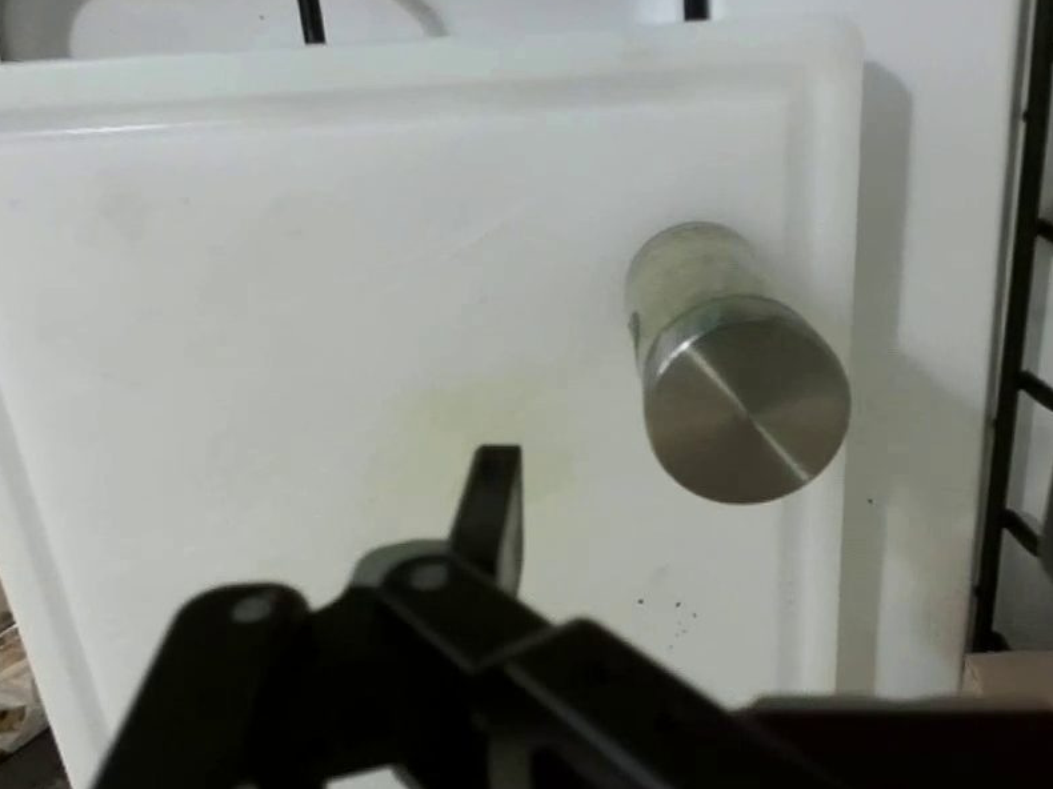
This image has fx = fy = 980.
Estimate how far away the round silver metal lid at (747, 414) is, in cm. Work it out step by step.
Real size ≈ 4.5 cm
Opposite edges: (747, 297), (747, 503)
Size in pixels = 503 - 297 = 206 px
Distance from the camera = focal length · real size / size in pixels = 980 · 4.5 / 206 = 21.4 cm
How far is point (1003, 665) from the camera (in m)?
0.358
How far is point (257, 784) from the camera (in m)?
0.085
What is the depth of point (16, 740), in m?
0.529
